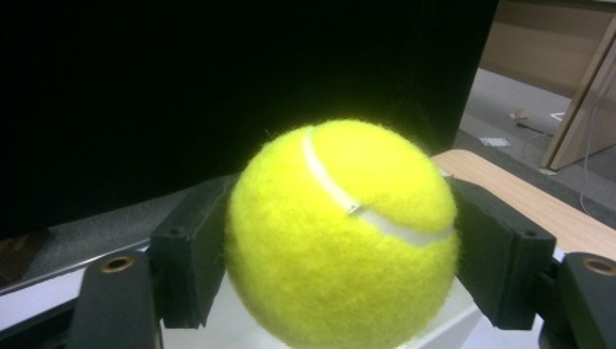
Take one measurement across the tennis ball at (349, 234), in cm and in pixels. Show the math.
Physical size ≈ 6.0 cm
Opposite edges: (227, 234), (456, 234)
Apparent size = 456 - 227 = 229 px
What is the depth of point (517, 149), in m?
1.642
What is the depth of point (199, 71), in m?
0.957
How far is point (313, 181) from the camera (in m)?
0.072
